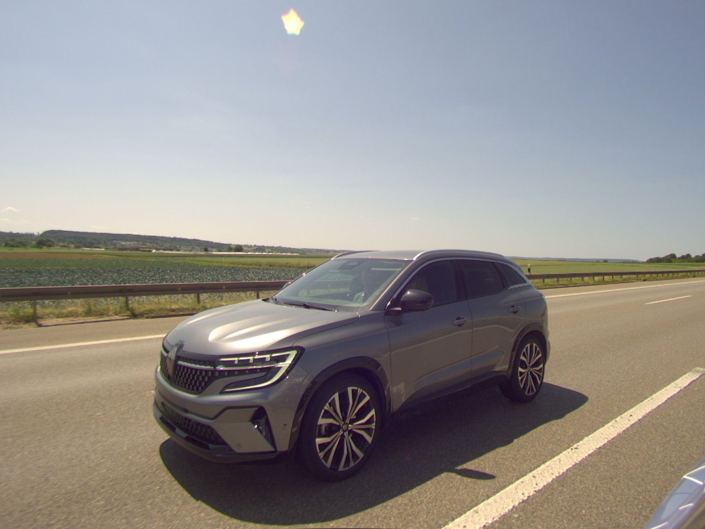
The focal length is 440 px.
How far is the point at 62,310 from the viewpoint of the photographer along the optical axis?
37.7ft

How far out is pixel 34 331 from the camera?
922cm

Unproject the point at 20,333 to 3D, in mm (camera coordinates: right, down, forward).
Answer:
(-6749, 1358, 8830)

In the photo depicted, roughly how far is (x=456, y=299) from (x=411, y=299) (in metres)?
0.90

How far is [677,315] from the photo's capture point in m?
12.3

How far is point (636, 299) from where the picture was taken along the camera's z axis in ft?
56.8

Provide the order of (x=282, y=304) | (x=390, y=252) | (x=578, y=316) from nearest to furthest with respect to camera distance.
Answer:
(x=282, y=304) < (x=390, y=252) < (x=578, y=316)

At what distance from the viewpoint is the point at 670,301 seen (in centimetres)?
1684

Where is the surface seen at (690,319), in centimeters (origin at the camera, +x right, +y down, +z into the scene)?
(884, 138, 1158)

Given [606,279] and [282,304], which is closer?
[282,304]

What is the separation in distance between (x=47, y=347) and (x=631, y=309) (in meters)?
15.5

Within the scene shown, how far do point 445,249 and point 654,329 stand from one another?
24.7 feet

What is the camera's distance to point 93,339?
325 inches

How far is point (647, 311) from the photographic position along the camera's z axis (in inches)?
531

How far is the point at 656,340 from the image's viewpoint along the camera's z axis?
8377 mm

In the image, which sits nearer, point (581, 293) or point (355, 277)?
point (355, 277)

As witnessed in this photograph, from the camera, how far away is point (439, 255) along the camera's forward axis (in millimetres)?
4357

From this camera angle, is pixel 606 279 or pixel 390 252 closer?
pixel 390 252

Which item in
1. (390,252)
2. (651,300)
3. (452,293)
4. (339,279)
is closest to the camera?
(452,293)

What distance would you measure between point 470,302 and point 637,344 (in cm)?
577

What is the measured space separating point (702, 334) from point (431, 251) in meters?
8.13

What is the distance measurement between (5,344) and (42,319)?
9.79ft

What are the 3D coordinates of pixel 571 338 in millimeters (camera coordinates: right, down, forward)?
(4223, 1381, 8515)
